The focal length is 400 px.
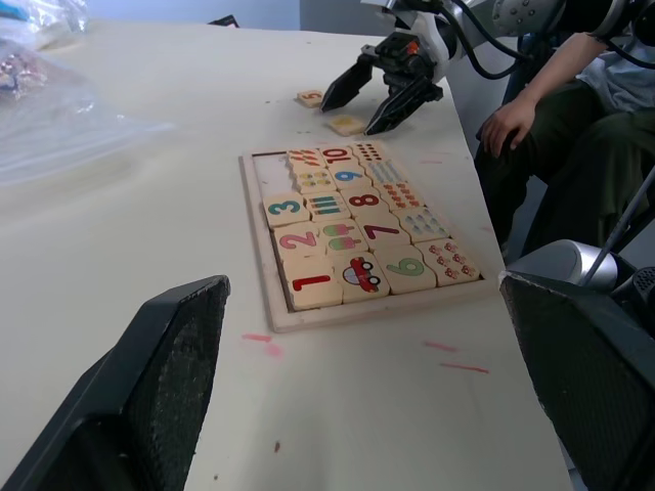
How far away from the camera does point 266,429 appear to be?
0.160m

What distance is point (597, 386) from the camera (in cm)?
6.7

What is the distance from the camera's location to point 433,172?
1.114 feet

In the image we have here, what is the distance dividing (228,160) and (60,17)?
1.630 ft

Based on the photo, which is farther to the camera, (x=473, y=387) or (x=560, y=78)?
(x=560, y=78)

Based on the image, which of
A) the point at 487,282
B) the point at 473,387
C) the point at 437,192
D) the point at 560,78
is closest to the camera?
the point at 473,387

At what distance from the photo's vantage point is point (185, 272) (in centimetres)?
22.8

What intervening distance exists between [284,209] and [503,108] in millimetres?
805

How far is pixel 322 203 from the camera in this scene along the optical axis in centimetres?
28.6

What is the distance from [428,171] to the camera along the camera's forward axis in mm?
341

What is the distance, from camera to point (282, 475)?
0.481 ft

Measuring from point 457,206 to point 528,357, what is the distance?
222mm

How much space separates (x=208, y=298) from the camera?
3.44 inches

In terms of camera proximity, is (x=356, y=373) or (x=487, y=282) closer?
(x=356, y=373)

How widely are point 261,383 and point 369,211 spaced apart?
145 mm

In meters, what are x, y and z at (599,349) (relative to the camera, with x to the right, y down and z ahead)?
(0.045, 0.018, 0.067)

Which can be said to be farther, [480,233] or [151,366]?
[480,233]

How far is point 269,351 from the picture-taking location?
0.190 meters

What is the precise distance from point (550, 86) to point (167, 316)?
102.4cm

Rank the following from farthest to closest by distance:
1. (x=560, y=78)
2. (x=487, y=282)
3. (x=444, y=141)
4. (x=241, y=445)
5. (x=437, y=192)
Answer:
(x=560, y=78) > (x=444, y=141) > (x=437, y=192) > (x=487, y=282) > (x=241, y=445)

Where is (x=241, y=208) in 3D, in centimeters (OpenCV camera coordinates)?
(-6.0, -2.5, 28.3)

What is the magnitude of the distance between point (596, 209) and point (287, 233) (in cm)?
82.7

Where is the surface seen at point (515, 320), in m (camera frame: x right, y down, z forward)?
(0.045, 0.019, 0.097)
